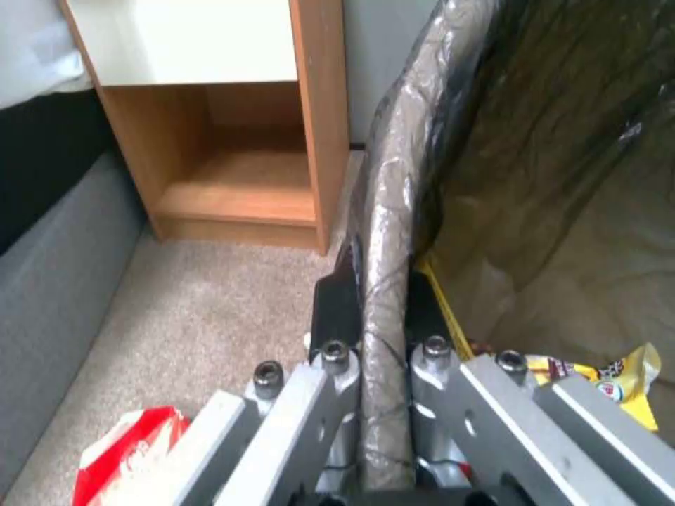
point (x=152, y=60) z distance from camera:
0.548 metres
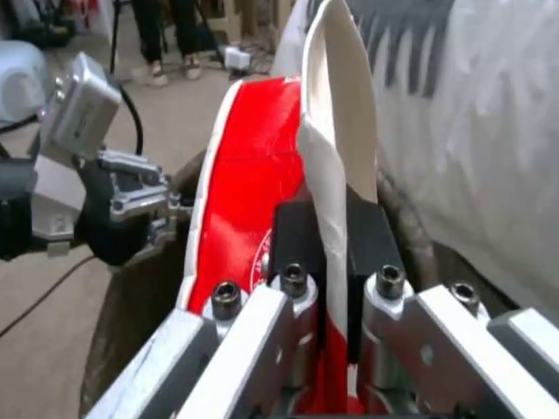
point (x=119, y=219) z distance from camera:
0.230 metres
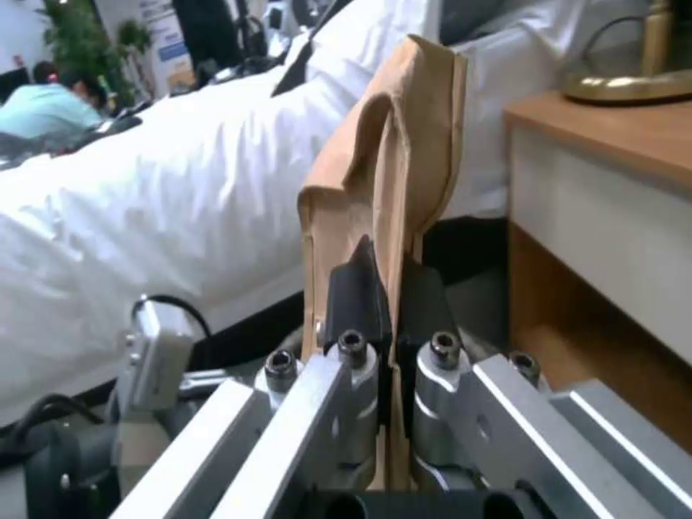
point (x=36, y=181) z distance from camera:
0.617 metres
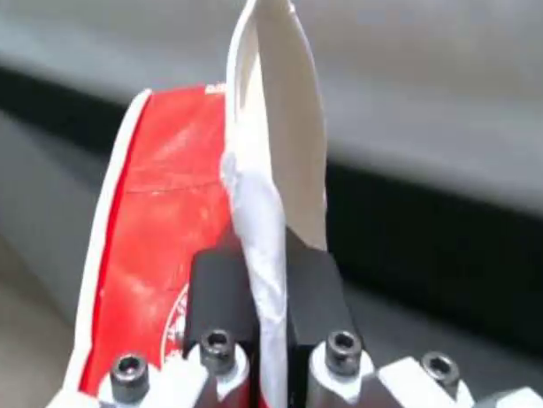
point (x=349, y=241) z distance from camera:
0.269 metres
